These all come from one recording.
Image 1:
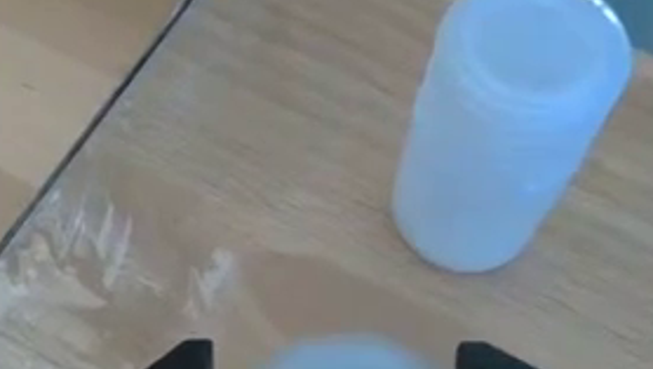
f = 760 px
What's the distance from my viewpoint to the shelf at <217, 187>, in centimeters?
approximately 18.4 centimeters
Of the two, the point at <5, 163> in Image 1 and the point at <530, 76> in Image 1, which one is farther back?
the point at <5, 163> in Image 1
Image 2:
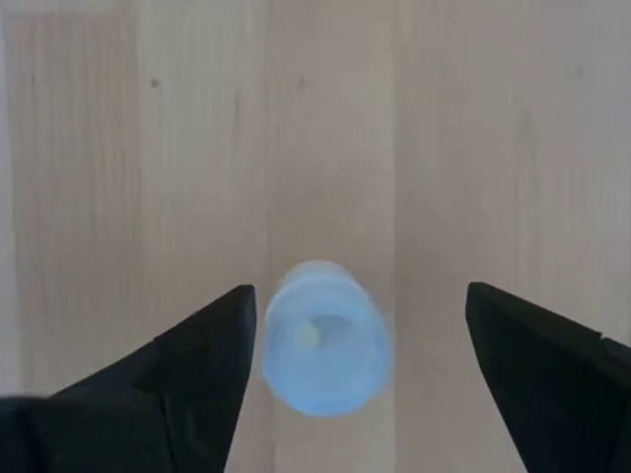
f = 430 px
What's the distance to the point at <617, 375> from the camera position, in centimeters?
approximately 6.4 centimeters
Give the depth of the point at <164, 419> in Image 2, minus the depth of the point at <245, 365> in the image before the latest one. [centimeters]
-10.4 centimeters
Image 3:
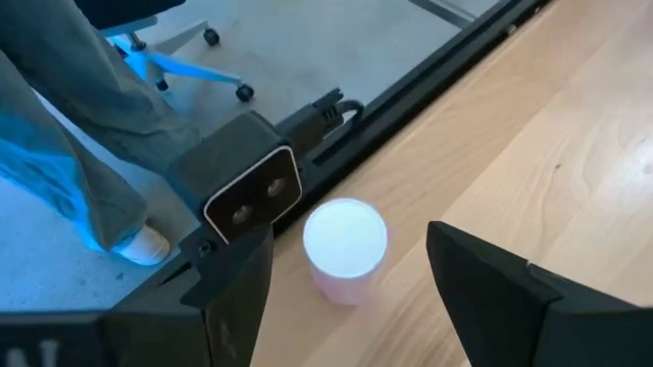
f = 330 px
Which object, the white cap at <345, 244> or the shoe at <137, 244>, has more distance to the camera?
the shoe
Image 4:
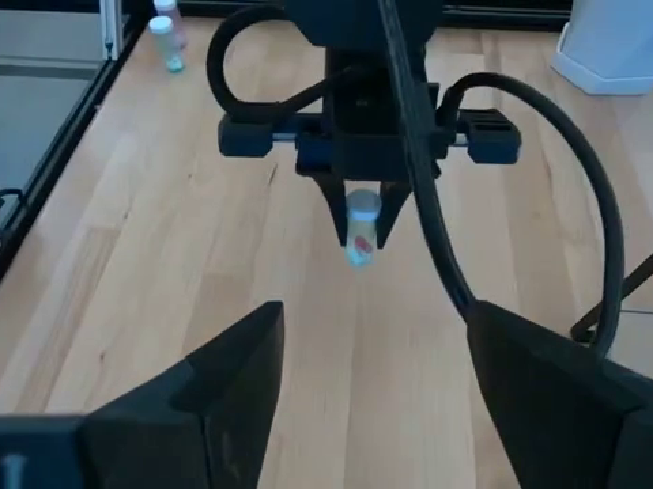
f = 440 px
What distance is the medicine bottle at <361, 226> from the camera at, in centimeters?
approximately 31.6 centimeters
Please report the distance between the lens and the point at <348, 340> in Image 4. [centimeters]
approximately 37.0 centimeters
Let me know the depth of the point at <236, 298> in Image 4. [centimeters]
approximately 39.3 centimeters
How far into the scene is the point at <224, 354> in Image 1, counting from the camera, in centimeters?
approximately 16.4 centimeters
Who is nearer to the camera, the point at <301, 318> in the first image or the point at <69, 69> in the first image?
the point at <301, 318> in the first image
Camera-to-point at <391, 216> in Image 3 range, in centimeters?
approximately 17.3 centimeters
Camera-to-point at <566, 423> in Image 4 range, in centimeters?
approximately 6.8 centimeters
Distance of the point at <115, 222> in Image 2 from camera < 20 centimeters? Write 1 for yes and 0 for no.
1
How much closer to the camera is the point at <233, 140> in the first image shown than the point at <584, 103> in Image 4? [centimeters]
32.8 centimeters
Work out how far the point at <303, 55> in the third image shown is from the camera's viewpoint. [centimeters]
approximately 142.7 centimeters
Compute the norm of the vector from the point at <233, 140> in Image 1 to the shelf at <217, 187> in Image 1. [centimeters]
approximately 1.4 centimeters
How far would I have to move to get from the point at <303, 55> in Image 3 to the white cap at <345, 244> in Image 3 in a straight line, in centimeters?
approximately 144.4 centimeters
